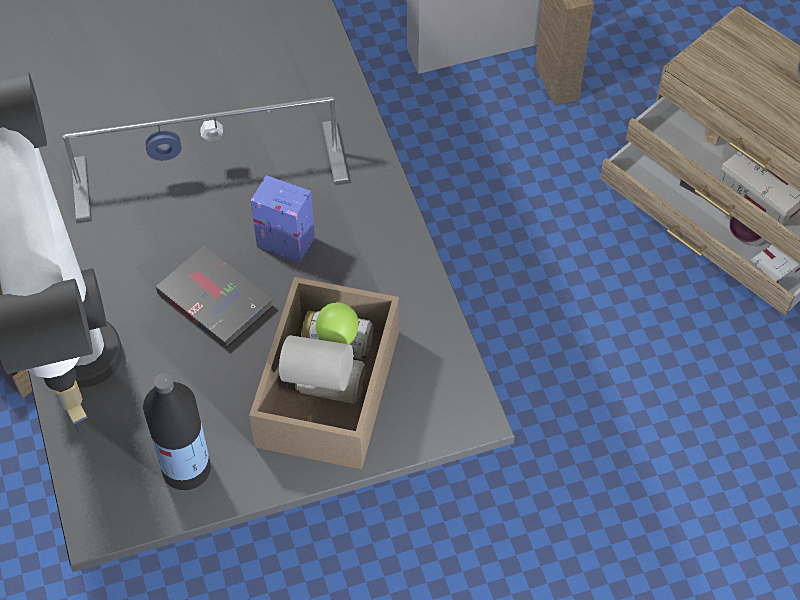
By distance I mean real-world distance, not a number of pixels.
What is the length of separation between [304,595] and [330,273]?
0.95 metres

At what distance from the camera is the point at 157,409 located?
2395mm

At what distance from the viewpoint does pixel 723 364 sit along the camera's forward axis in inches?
149.27

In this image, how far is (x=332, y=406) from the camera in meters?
2.69

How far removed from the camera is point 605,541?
3.52m

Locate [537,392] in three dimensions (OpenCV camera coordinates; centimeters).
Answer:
(35.2, 23.7, 374.5)

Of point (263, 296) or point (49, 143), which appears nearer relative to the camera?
point (263, 296)

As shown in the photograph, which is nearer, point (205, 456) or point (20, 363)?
point (20, 363)

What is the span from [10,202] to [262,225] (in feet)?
2.83

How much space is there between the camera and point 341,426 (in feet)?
8.76

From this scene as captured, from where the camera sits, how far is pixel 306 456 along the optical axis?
8.639 feet

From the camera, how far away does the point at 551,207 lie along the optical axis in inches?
160.27

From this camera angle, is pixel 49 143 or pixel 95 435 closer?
pixel 95 435

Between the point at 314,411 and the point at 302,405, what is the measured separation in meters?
0.03

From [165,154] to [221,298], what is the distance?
1.076ft

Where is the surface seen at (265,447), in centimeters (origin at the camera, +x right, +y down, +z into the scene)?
(-24.3, 26.7, 264.1)

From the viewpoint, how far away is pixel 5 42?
3.20 meters
